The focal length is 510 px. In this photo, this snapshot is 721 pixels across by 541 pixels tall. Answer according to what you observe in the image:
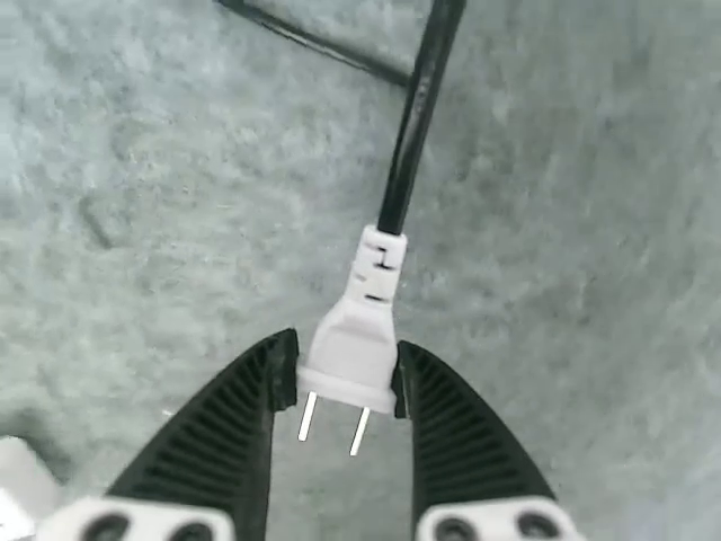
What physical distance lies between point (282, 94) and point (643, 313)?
0.133 meters

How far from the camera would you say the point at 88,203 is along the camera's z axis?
156 millimetres

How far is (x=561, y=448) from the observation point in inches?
7.15

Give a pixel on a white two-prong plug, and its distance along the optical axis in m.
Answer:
(355,358), 0.115 m

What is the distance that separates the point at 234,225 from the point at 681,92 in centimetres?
13.7

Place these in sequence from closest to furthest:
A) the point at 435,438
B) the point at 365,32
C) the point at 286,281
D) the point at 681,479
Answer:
the point at 435,438, the point at 365,32, the point at 286,281, the point at 681,479

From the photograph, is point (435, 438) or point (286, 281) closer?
point (435, 438)

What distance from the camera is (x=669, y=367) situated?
17.2 centimetres

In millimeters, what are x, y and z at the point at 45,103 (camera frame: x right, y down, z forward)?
(-94, -49, 147)

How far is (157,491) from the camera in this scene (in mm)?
78

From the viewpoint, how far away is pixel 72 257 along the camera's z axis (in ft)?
0.528

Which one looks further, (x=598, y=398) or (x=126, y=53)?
(x=598, y=398)

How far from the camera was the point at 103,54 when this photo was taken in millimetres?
143

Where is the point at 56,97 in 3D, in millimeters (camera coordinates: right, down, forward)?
(-91, -50, 147)

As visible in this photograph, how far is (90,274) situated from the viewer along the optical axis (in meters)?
0.163

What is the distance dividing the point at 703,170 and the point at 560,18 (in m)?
0.063

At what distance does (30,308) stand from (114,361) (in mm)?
31

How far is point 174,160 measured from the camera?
0.497 feet
